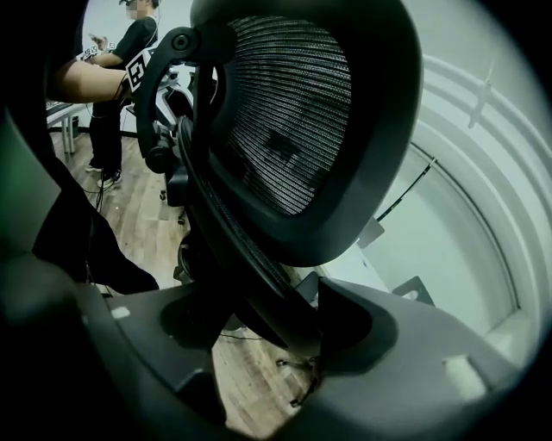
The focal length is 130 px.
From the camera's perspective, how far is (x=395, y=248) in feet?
2.963

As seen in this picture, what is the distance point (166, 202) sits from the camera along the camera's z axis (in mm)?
1082

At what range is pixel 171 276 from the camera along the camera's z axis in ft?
2.401

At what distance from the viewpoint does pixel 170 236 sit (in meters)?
0.913

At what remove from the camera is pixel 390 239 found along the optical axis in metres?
0.946

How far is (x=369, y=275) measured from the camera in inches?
29.25

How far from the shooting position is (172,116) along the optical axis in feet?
0.620
